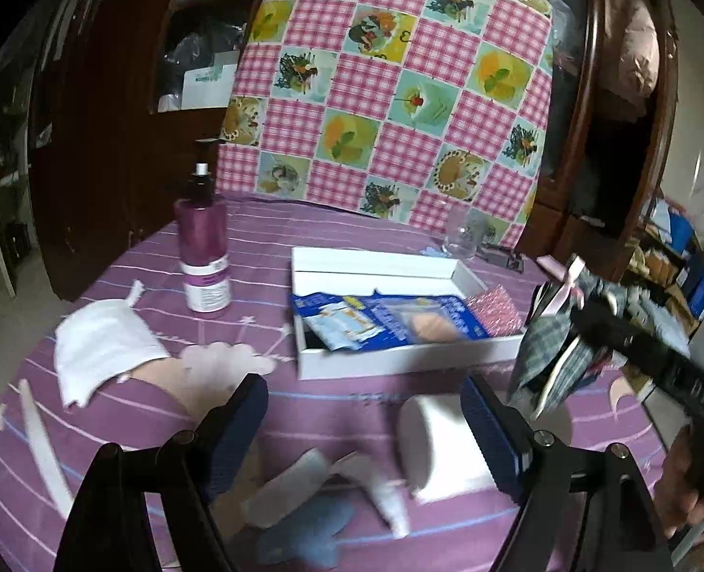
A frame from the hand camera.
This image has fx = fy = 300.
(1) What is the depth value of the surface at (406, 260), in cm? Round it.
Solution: 44 cm.
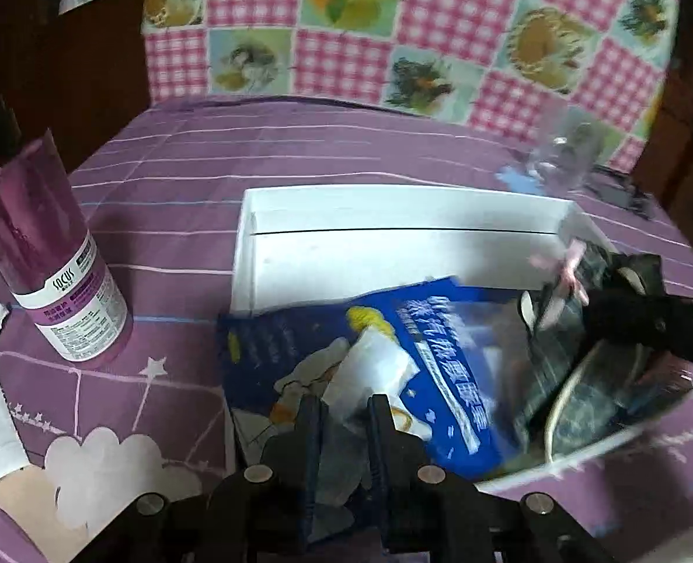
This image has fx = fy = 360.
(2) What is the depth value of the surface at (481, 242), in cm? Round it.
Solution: 26 cm.
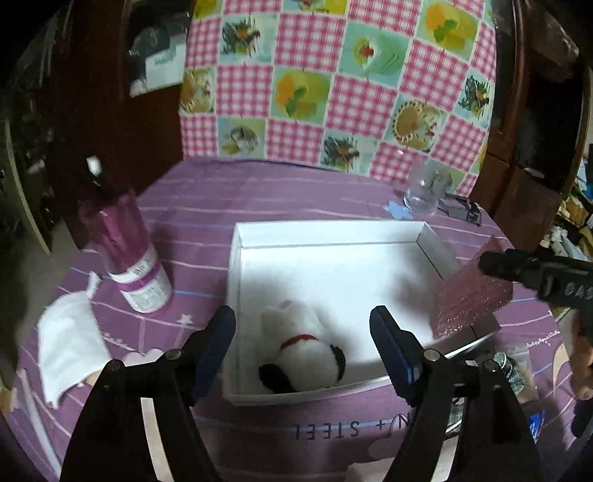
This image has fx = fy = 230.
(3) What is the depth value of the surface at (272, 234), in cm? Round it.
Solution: 28 cm.
